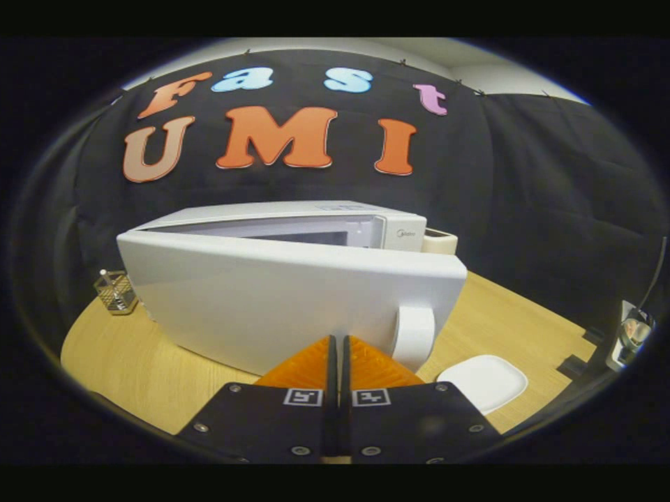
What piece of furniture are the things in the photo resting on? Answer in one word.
Table
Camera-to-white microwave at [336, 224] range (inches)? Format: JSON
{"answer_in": 12.0}
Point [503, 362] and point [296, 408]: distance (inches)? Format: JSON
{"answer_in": 13.9}
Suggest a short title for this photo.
Gripper facing an open microwave
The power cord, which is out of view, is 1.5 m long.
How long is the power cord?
1.5 m
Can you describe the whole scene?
A wide-angle view shows a two-fingered gripper in front of a white microwave with its door partly open. A white dish and a small mesh holder sit near it on a light wooden surface. Behind it, a dark curtain carries colourful letters reading "Fast UMI".
